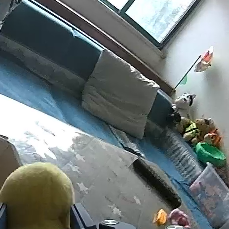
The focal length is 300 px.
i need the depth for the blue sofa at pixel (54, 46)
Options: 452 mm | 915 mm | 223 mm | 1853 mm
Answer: 1853 mm
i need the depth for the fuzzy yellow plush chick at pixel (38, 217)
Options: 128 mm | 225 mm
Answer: 128 mm
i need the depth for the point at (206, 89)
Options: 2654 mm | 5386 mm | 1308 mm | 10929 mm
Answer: 2654 mm
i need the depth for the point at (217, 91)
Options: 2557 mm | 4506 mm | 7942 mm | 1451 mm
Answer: 2557 mm
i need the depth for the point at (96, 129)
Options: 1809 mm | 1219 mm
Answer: 1809 mm
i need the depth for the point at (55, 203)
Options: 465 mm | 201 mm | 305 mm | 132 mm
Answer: 132 mm
